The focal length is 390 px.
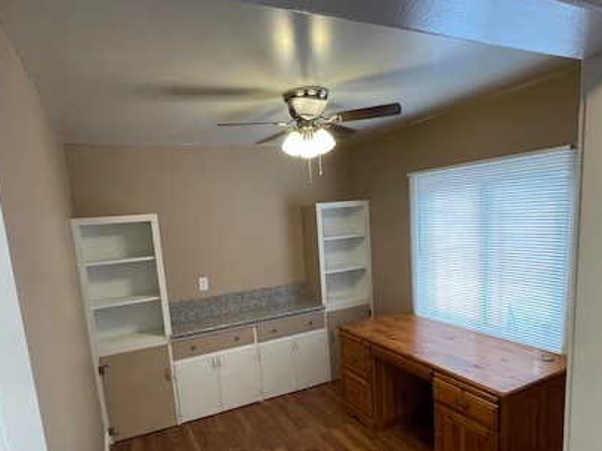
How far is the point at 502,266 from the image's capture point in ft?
9.27

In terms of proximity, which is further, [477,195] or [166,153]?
[166,153]

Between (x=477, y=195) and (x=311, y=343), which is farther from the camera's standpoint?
(x=311, y=343)

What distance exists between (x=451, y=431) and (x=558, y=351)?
86 centimetres

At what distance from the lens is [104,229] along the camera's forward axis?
10.8ft

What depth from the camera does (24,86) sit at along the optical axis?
5.27ft

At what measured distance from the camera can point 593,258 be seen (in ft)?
3.24

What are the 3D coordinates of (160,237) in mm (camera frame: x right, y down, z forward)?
(-1284, 127, 3487)

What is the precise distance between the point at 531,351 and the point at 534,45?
2.24 metres

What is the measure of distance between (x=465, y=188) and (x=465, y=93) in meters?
0.70

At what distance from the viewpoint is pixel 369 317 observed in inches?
159

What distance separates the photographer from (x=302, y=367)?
3.71 meters

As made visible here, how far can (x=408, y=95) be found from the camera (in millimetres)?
2672

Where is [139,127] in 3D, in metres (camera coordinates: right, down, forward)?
(-1.20, -0.70, 2.93)

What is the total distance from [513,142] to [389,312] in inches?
75.7

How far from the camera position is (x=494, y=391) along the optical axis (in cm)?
200

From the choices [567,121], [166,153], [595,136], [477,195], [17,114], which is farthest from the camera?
[166,153]

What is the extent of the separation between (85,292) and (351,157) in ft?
9.55

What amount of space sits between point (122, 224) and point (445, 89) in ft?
8.92

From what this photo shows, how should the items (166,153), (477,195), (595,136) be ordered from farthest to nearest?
(166,153) → (477,195) → (595,136)

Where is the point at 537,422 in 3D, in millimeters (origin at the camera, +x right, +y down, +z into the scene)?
(1340, 1125, 2120)

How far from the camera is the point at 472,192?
3.03 metres

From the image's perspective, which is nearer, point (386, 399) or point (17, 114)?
point (17, 114)
